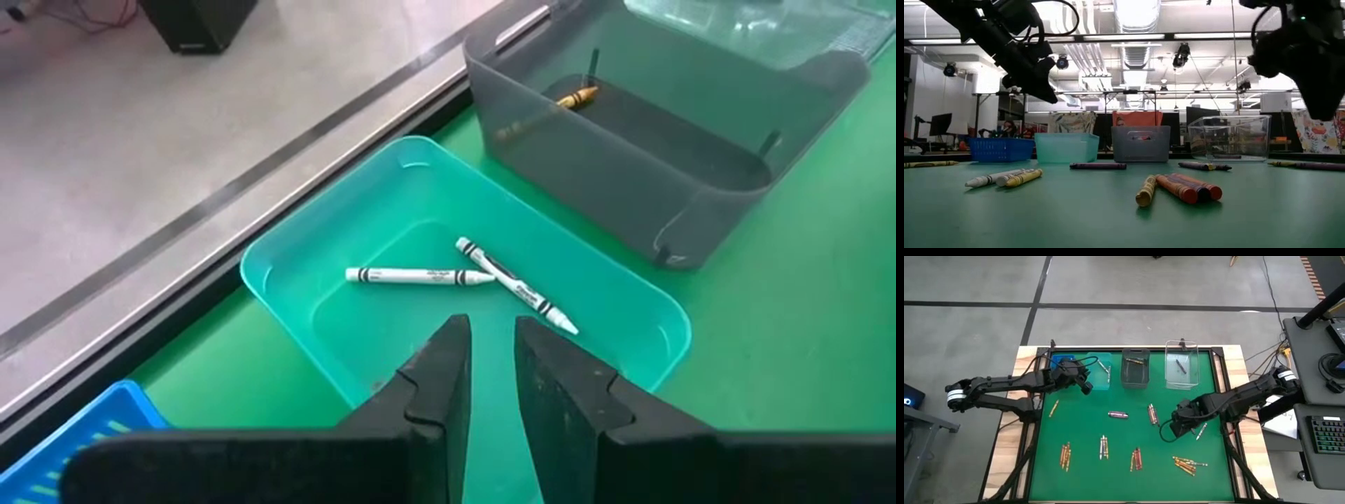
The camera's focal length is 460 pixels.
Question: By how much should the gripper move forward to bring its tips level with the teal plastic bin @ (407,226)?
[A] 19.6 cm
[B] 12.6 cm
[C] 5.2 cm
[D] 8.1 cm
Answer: A

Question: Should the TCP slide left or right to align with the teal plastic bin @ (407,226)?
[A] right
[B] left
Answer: B

